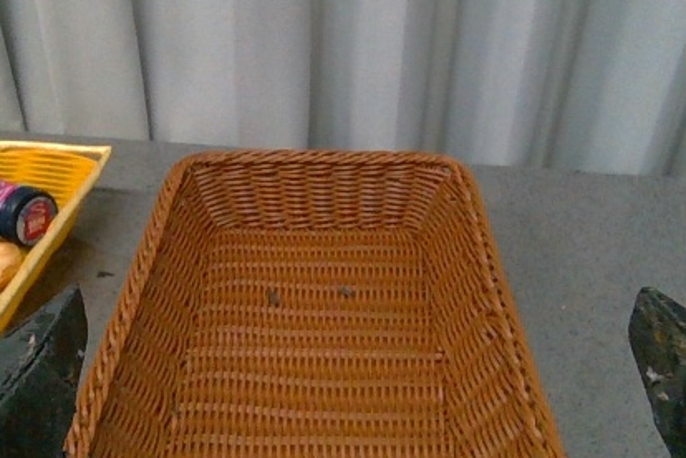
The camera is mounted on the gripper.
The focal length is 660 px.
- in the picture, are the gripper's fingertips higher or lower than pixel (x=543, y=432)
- The gripper's fingertips are higher in the picture.
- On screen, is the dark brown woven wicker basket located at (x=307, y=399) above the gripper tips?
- No.
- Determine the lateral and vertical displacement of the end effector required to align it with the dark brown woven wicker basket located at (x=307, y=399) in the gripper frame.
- It's 1mm right and 255mm down in the gripper's frame.
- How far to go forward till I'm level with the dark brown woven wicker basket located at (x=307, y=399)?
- It's 194mm.
